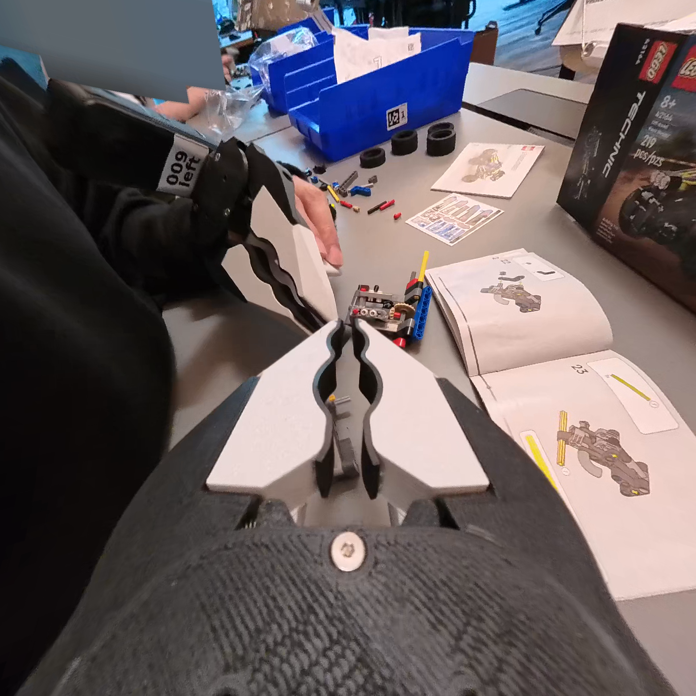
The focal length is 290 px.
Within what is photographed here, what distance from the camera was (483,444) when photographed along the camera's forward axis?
0.073m

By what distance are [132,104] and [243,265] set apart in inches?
3.99

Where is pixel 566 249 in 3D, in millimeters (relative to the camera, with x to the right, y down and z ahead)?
(215, -97, 287)

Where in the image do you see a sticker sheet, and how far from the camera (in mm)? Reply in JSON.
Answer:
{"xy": [454, 218], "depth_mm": 354}

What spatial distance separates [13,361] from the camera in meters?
0.162

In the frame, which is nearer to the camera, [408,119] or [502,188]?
[502,188]

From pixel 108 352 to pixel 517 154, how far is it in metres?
0.528

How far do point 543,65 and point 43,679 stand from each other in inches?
156.54

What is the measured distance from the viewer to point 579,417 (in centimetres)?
18.8

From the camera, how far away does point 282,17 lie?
1.277 metres

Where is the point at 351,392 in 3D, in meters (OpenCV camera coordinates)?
(0.003, 0.037, 0.241)

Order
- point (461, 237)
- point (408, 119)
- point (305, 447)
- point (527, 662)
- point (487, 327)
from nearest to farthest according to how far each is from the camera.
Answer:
point (527, 662) → point (305, 447) → point (487, 327) → point (461, 237) → point (408, 119)

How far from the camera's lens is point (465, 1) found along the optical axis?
2554mm

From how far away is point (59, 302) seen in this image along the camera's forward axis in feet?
0.664

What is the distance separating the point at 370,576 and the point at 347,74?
2.569 feet

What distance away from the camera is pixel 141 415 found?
23.2 centimetres

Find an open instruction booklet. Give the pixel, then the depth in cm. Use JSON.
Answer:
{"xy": [546, 339], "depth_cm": 21.9}

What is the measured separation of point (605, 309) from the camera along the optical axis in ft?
0.785

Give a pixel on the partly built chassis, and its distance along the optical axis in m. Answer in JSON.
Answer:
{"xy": [384, 305], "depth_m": 0.278}

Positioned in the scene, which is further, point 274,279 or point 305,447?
point 274,279
